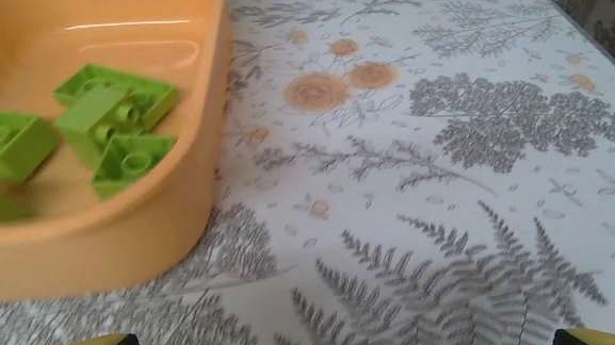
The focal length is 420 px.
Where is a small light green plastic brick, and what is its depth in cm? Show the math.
Location: (131, 155)
Edges: (92, 180), (159, 135)
Size in the image = sqrt((159 - 92)^2 + (180 - 135)^2) = 81 px
Real size ≈ 3.6 cm
Distance from the camera = focal length * real size / size in the image = 420 * 3.6 / 81 = 18.7 cm
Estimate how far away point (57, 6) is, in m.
0.284
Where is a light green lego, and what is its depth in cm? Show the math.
Location: (104, 113)
Edges: (69, 146), (130, 99)
Size in the image = sqrt((130 - 69)^2 + (146 - 99)^2) = 77 px
Real size ≈ 3.7 cm
Distance from the camera = focal length * real size / size in the image = 420 * 3.7 / 77 = 20.2 cm
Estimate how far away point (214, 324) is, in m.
0.172
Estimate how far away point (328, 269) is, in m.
0.189
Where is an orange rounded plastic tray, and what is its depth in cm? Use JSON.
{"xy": [135, 6], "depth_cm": 29.7}
